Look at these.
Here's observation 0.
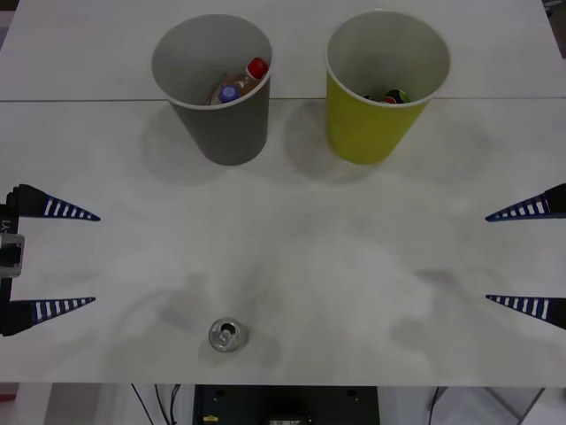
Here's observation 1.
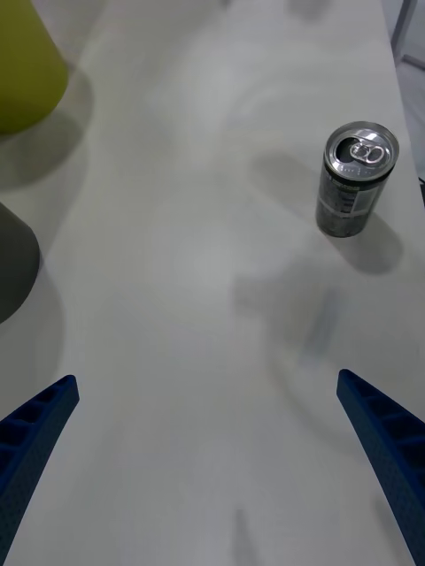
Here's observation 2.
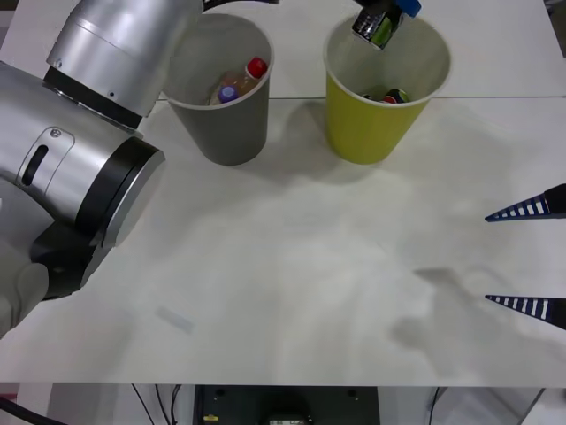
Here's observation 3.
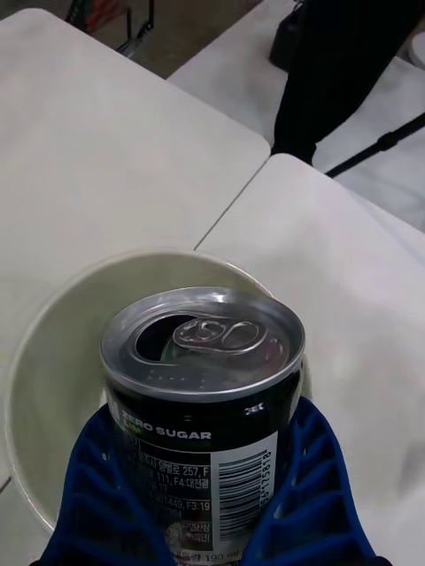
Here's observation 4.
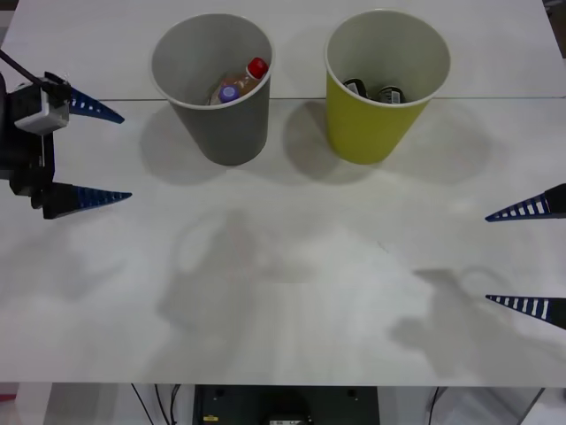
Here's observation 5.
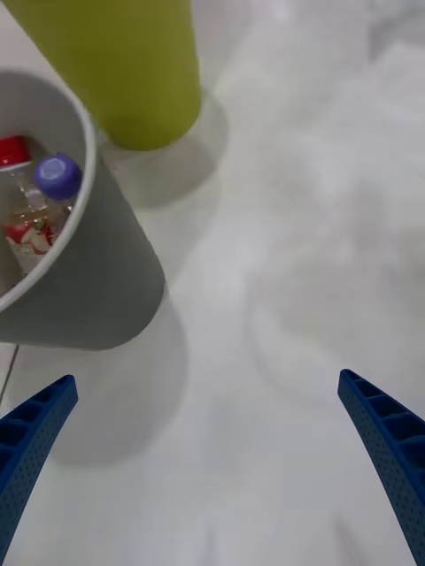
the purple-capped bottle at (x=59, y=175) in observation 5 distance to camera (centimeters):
24
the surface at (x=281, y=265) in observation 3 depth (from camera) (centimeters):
55
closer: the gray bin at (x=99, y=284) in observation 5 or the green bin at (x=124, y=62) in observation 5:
gray bin
